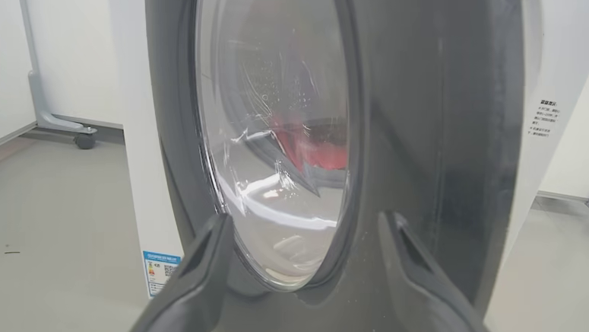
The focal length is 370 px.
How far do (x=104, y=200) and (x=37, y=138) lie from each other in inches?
14.16

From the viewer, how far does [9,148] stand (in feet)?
3.00

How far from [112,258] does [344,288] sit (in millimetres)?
604

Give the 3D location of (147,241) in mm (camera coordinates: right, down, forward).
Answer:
(-201, 104, 514)

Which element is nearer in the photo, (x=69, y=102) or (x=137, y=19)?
(x=137, y=19)

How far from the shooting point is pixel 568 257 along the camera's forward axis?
32.76 inches

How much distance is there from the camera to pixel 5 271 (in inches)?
23.54

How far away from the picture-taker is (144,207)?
49.1cm

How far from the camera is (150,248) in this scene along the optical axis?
1.705 feet

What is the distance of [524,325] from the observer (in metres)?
0.65

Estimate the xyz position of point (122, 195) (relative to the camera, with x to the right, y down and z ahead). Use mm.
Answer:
(-372, 64, 813)

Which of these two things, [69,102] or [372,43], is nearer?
[372,43]

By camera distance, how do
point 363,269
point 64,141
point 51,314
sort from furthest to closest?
point 64,141 > point 51,314 > point 363,269

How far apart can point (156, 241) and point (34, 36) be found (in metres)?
0.68

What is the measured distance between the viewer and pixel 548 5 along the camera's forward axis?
0.33m

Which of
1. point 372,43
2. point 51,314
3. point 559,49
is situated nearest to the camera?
point 372,43

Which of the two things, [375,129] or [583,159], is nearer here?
[375,129]

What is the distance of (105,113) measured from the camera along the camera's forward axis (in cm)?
93.5

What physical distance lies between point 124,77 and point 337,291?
35.5cm

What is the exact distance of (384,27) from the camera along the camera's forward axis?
11.9 centimetres

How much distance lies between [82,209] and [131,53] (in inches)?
19.14

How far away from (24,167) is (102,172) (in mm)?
174

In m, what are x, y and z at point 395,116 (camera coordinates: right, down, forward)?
(0.034, -0.016, 0.123)
